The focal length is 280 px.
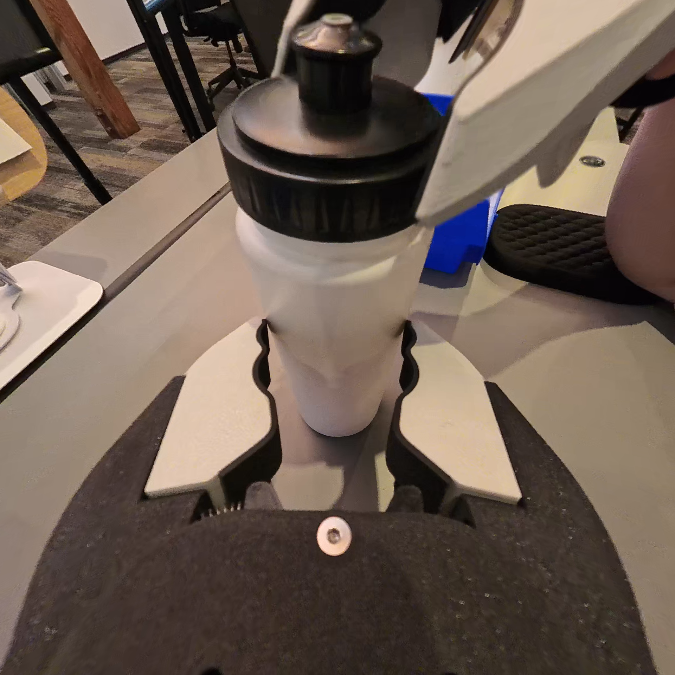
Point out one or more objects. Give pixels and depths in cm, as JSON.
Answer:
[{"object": "bottle", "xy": [334, 310], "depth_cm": 9.3}, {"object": "worktop", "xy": [109, 365], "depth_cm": 28.8}]

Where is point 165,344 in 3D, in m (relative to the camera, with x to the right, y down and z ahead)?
(-0.182, 0.007, 0.299)

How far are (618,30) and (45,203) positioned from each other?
9.215 ft

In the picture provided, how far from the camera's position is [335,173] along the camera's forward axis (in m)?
0.062

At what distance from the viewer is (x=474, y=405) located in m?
0.082

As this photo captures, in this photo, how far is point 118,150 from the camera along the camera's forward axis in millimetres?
2224

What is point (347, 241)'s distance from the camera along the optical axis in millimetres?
72

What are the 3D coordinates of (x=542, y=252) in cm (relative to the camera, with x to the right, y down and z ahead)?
(22.9, -9.5, 31.5)

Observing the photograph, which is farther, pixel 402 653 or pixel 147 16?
pixel 147 16

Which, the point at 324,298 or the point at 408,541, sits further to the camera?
the point at 324,298

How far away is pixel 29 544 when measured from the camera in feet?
0.679

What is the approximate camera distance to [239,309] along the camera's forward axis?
321 millimetres

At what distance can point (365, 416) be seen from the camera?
0.191 m

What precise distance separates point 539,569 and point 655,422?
0.950 ft

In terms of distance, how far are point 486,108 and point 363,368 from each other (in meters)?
0.097

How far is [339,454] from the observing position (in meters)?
0.230

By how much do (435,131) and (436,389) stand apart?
2.70 inches

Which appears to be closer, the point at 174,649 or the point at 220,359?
the point at 174,649
